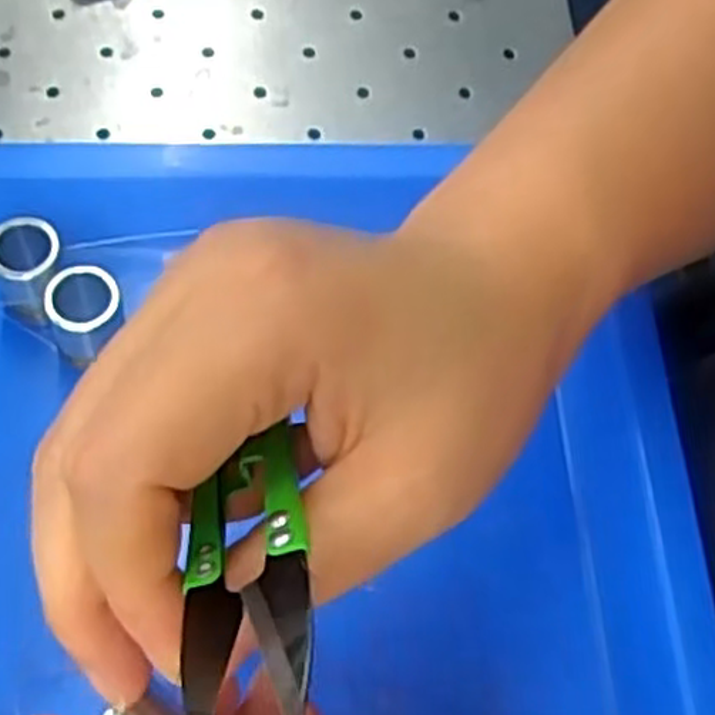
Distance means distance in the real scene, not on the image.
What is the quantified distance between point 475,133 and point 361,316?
0.24 metres

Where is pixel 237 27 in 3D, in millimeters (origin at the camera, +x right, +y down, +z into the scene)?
(-48, -127, 389)

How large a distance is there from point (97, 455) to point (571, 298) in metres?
0.11

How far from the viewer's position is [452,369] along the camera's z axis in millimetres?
173

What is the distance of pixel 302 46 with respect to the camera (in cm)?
39.0

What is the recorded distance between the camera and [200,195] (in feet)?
1.05

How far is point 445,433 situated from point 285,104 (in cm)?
23.6

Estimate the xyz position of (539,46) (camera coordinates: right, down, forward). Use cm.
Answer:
(6.9, -12.1, 40.3)

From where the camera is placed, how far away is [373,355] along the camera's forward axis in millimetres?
165

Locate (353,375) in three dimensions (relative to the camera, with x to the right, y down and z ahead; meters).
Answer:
(-0.001, 0.003, 0.162)

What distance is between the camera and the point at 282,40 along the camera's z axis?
1.278 ft

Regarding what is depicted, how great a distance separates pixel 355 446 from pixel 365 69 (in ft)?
0.83

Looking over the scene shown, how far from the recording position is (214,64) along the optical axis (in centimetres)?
38.1

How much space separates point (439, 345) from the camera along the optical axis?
0.17 meters

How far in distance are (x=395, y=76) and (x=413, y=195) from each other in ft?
0.27

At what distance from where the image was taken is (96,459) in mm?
148

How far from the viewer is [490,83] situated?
1.286 feet

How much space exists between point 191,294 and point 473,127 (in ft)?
0.82
